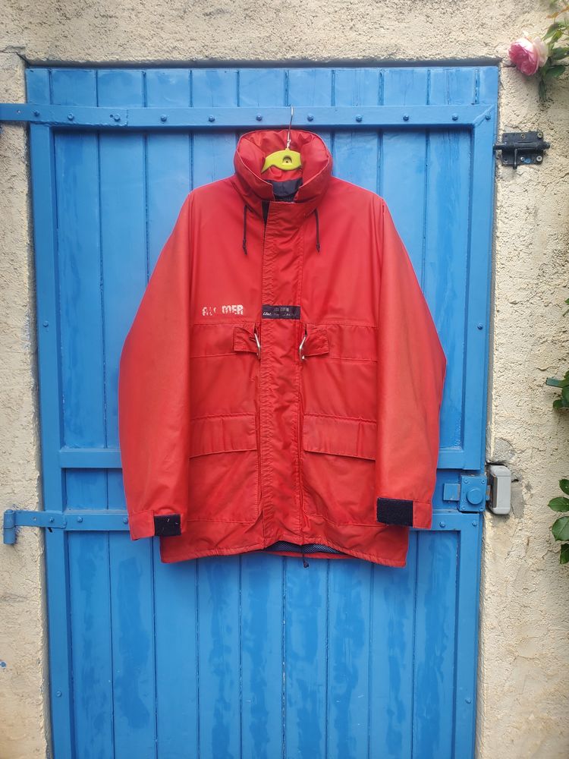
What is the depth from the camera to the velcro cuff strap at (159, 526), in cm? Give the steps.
Edge pixels: (129, 529), (181, 524)
True size across the line of sight ≈ 11.8 cm
Size in pixels = √((181 - 129)² + (529 - 524)²) = 52 px
Focal length ≈ 570 px
Depth = focal length · true size / size in pixels = 570 · 11.8 / 52 = 129.3 cm
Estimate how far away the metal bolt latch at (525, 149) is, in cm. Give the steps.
Edge pixels: (494, 150), (549, 146)
True size across the line of sight ≈ 12.3 cm
Size in pixels = √((549 - 494)² + (150 - 146)²) = 55 px
Depth = focal length · true size / size in pixels = 570 · 12.3 / 55 = 127.5 cm
